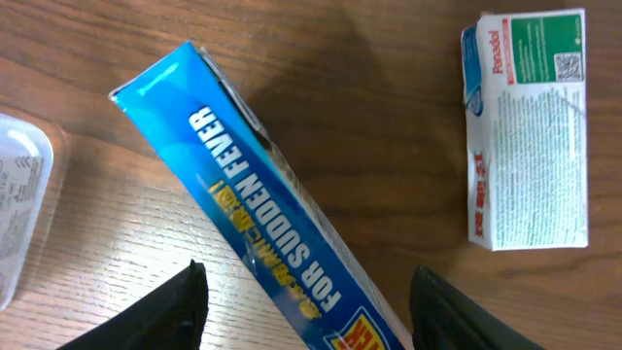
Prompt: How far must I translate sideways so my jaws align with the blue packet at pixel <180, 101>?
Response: Left by 0.029 m

